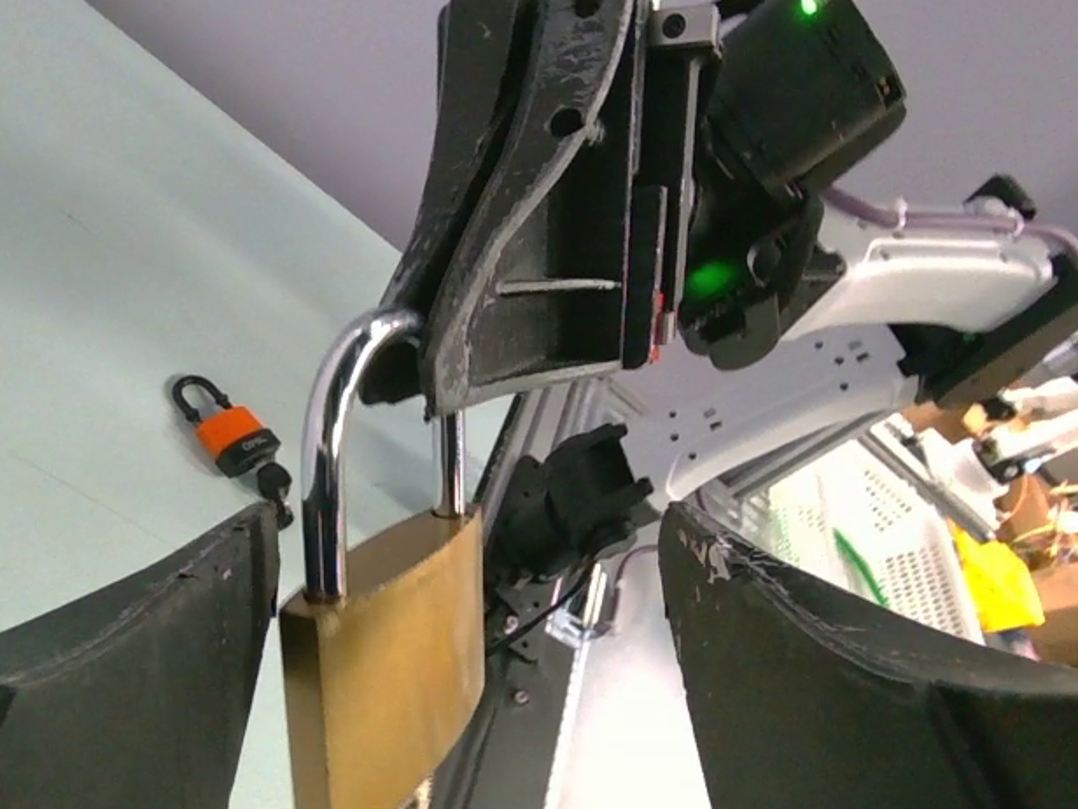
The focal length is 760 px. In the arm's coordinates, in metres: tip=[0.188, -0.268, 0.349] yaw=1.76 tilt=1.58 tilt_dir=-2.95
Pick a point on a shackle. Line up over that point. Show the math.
Shackle: pixel (380, 328)
Going straight down, the gripper lands at: (422, 556)
Error right in the image ≈ -0.030 m
Error up in the image ≈ 0.026 m
Image right, in the arm's axes = (cos(yaw), sin(yaw)) = (cos(1.76), sin(1.76)) = (-0.188, 0.982)
Image up, in the arm's axes = (-sin(yaw), cos(yaw)) = (-0.982, -0.188)
Move = error right × image right + error up × image up = -0.030 × (-0.188, 0.982) + 0.026 × (-0.982, -0.188) = (-0.020, -0.034) m
Target = tip + move = (0.188, -0.268) + (-0.020, -0.034) = (0.168, -0.302) m
Distance to move = √((-0.020)² + (-0.034)²) = 0.039 m
Lined up already (within 0.02 m)? 0.039 ≥ 0.02, so no
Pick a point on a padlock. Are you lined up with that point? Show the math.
Padlock: pixel (240, 445)
Going straight down, the gripper lands at: (422, 556)
Error right in the image ≈ 0.022 m, ignoring height (the point only appears left of the landing spot because of the viewpoint)
Error up in the image ≈ 0.245 m
Image right, in the arm's axes = (cos(yaw), sin(yaw)) = (cos(1.76), sin(1.76)) = (-0.188, 0.982)
Image up, in the arm's axes = (-sin(yaw), cos(yaw)) = (-0.982, -0.188)
Move = error right × image right + error up × image up = 0.022 × (-0.188, 0.982) + 0.245 × (-0.982, -0.188) = (-0.245, -0.024) m
Target = tip + move = (0.188, -0.268) + (-0.245, -0.024) = (-0.057, -0.292) m
Distance to move = √((-0.245)² + (-0.024)²) = 0.246 m
Lined up (within 0.02 m)? 0.246 ≥ 0.02, so no
